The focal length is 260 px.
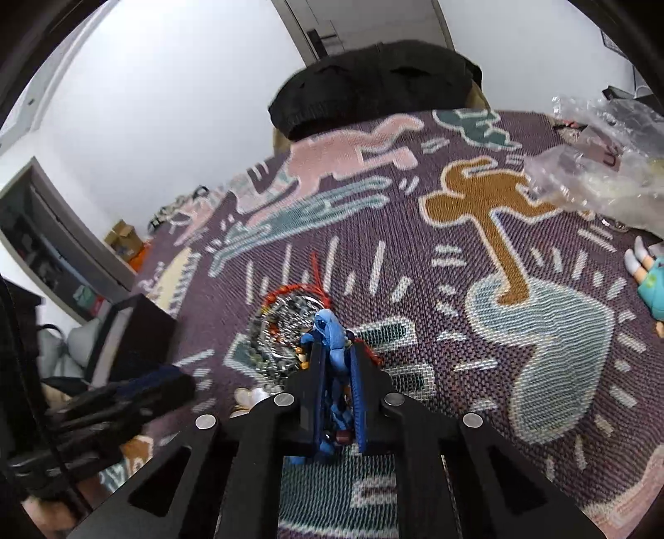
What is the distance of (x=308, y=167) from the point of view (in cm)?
34.4

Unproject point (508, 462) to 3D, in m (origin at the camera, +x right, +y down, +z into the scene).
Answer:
(0.047, 0.049, 0.045)

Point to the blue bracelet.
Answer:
[330,332]

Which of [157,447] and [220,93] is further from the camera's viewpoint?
[220,93]

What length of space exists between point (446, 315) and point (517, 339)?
0.161ft

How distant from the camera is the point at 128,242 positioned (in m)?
1.812

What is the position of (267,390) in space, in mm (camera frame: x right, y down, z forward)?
(-46, 70, 157)

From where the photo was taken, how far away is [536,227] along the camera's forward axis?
0.157 metres

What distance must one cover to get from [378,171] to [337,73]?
358 millimetres

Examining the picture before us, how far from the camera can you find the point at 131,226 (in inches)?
71.26

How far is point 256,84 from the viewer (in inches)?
44.00

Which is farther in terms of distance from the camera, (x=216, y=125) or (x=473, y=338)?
(x=216, y=125)

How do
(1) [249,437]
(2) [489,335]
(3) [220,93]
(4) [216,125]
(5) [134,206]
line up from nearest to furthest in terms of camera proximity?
(1) [249,437] < (2) [489,335] < (3) [220,93] < (4) [216,125] < (5) [134,206]

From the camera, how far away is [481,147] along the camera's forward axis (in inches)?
9.67

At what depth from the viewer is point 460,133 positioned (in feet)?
0.889

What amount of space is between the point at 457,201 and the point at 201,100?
1720 mm

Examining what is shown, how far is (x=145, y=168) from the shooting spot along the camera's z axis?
1.409 m

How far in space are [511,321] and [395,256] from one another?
10.0 cm
